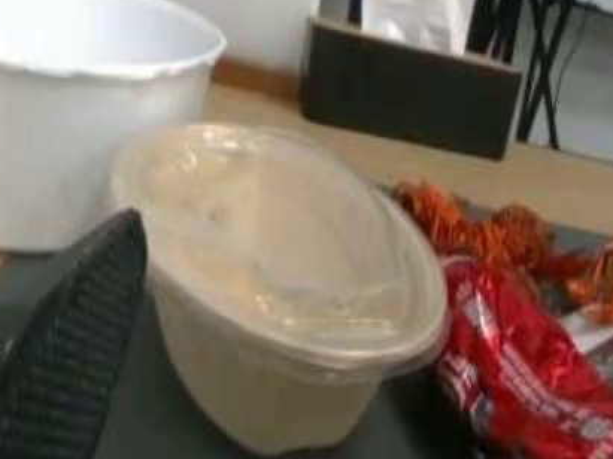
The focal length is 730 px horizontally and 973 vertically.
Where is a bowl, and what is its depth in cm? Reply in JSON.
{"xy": [285, 355], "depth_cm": 25.8}
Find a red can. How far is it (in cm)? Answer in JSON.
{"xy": [563, 437], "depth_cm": 29.4}
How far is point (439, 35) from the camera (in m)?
0.80
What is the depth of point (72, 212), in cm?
41.0
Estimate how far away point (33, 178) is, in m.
0.39
